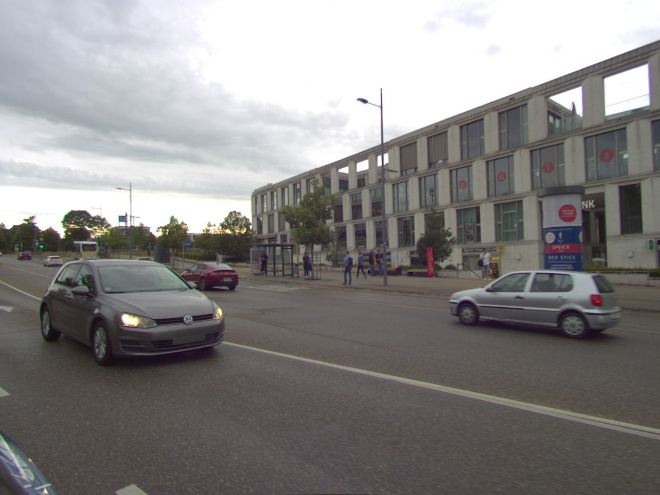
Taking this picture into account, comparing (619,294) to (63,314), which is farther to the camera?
(619,294)

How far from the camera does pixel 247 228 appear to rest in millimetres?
55115

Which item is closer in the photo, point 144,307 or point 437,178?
point 144,307

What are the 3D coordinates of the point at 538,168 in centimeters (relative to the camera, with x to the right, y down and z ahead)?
(1714, -627, 3347)

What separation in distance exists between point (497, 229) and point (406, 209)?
11.7m

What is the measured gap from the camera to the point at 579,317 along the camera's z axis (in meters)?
8.27

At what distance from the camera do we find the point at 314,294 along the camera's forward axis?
20864 mm

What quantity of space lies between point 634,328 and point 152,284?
914 centimetres

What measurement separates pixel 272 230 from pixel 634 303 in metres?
68.8

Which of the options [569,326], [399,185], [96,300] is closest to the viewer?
[96,300]

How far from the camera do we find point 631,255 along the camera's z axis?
90.7ft

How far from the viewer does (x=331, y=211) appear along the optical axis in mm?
27254

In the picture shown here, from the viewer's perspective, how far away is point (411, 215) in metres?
45.1

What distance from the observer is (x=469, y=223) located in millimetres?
39456

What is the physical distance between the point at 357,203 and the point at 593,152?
38.2 m

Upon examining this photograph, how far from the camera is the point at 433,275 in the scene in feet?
89.5

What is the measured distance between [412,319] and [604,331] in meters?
4.79

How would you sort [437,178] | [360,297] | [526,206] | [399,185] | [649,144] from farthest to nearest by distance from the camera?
[399,185]
[437,178]
[526,206]
[649,144]
[360,297]

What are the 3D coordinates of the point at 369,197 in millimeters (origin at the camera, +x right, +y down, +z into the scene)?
(5025, -6085, 51589)

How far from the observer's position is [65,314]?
21.9 feet

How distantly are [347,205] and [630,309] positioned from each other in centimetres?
4792

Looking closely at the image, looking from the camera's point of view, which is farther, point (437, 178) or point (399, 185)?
point (399, 185)

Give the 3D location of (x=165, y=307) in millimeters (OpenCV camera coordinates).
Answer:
(-2756, 985, 6947)
